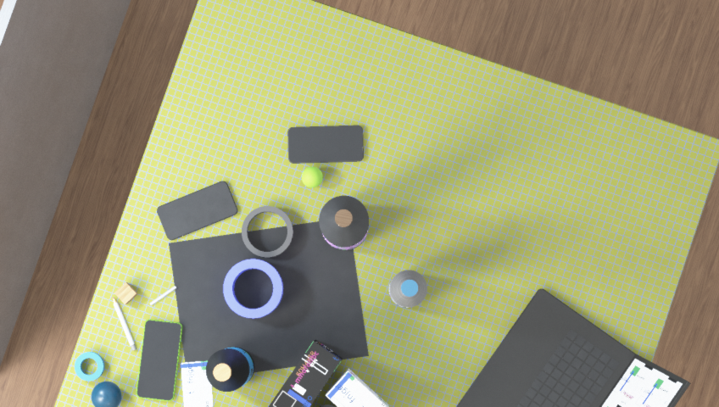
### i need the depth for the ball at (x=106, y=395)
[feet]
Roughly 10.7 feet.

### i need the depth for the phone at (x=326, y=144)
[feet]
Roughly 11.0 feet.

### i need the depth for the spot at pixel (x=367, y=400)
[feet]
Roughly 10.4 feet.

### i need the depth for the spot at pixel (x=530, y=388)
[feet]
Roughly 10.9 feet.

